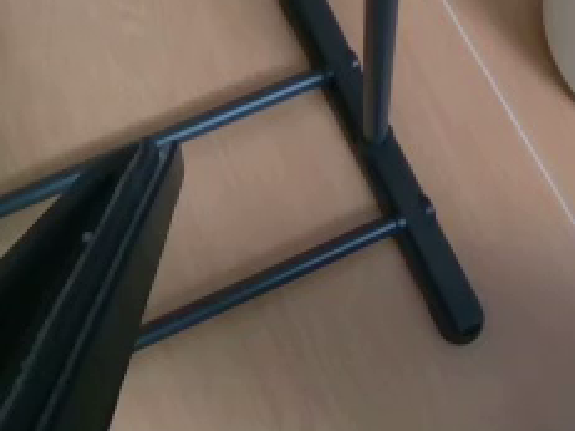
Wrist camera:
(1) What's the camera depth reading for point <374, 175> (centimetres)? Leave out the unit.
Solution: 75.0
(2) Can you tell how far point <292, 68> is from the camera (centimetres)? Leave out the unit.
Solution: 81.0
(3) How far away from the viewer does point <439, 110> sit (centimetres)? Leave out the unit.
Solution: 78.7
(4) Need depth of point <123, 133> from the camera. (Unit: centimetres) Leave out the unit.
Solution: 79.4
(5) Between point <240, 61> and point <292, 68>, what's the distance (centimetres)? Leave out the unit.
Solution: 5.2
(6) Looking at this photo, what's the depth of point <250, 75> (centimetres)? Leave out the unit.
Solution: 81.2
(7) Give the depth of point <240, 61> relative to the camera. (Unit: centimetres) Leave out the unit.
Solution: 81.8
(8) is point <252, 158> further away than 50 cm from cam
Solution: Yes
